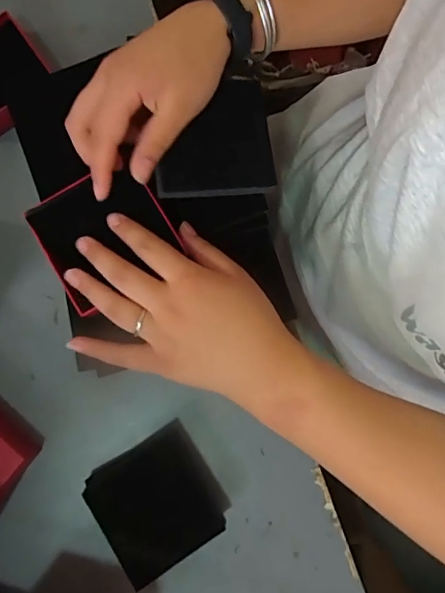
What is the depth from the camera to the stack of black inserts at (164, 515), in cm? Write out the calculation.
Opposite edges: (104, 537), (210, 471)
True size across the view ≈ 10.1 cm
Size in pixels = √((210 - 104)² + (537 - 471)²) = 125 px
Focal length ≈ 460 px
Depth = focal length · true size / size in pixels = 460 · 10.1 / 125 = 37.2 cm
